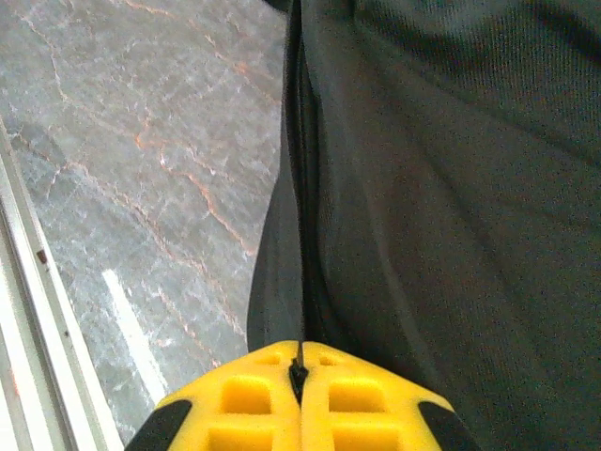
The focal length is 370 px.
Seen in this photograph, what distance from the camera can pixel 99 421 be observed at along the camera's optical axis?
212 millimetres

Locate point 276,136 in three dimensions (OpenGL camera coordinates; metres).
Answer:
(-0.021, 0.065, -0.279)

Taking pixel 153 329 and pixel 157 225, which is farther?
pixel 157 225

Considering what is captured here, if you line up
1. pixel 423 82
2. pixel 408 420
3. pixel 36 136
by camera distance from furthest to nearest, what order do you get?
pixel 36 136 → pixel 423 82 → pixel 408 420

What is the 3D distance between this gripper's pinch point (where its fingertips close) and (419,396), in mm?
35

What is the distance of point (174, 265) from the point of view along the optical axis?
24.6cm

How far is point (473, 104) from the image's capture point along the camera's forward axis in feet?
0.452

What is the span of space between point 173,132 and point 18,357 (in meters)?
0.179

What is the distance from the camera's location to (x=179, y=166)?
0.272m

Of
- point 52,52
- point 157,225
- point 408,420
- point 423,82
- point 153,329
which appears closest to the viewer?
point 408,420

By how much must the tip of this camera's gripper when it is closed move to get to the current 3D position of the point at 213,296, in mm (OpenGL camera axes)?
(-59, -13, -144)

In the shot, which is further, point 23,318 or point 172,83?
point 172,83

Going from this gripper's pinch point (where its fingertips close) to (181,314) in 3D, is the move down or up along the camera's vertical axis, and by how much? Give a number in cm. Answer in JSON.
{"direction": "down", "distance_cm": 2.4}

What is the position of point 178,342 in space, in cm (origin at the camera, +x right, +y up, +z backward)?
(-7.8, -7.5, -22.8)

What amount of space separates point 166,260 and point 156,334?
0.158ft

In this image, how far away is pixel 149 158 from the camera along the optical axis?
0.275 metres

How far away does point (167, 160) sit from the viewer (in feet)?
0.898

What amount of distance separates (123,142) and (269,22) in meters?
0.162

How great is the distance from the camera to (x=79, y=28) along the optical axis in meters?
0.323

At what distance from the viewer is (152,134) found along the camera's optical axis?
282 millimetres

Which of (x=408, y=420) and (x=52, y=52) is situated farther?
(x=52, y=52)

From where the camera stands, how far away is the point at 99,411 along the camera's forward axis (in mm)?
214

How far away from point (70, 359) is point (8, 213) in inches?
4.71

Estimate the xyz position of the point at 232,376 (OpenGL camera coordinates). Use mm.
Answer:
(-14, -30, -72)

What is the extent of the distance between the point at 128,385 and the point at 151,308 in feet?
0.153

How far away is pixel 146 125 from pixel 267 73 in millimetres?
104

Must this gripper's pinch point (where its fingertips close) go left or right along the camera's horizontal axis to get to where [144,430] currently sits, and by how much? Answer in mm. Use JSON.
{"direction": "left", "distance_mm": 25}
